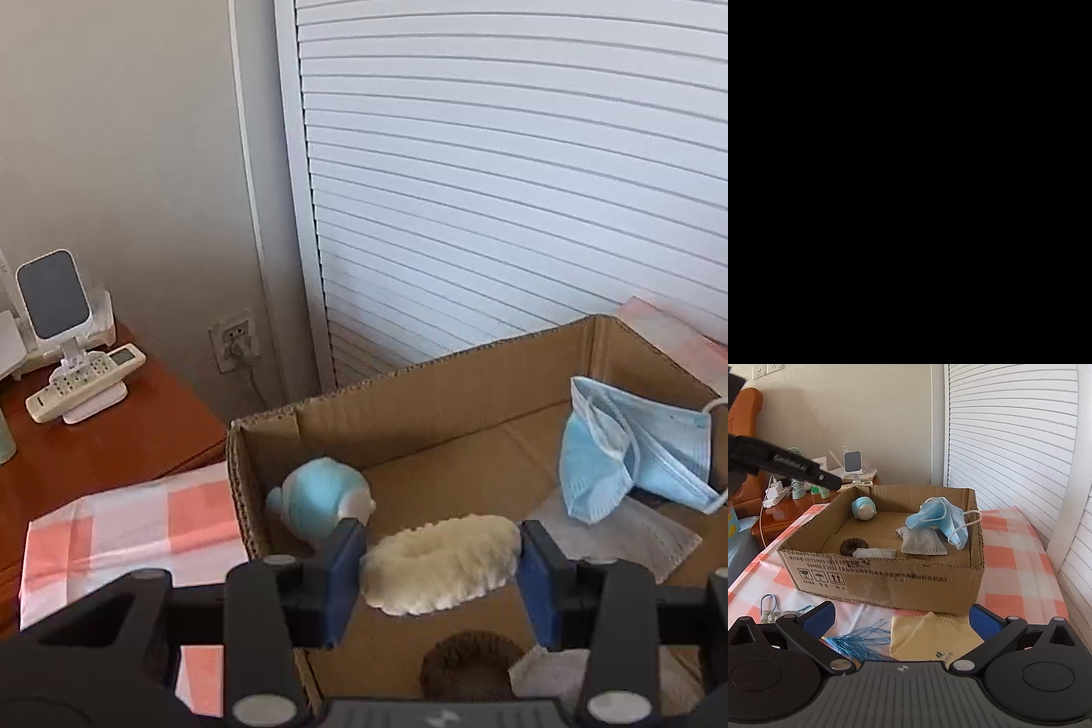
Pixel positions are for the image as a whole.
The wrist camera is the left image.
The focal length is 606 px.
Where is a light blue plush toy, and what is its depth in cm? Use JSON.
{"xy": [320, 494], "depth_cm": 29.2}
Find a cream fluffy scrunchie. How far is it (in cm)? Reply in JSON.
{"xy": [441, 572], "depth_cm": 13.0}
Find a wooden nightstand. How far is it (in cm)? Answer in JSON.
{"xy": [3, 512], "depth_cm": 42.1}
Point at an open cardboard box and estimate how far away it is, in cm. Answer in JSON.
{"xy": [434, 365], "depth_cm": 35.4}
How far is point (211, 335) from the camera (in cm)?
93.0
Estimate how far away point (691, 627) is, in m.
0.092
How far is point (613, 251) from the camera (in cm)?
55.7
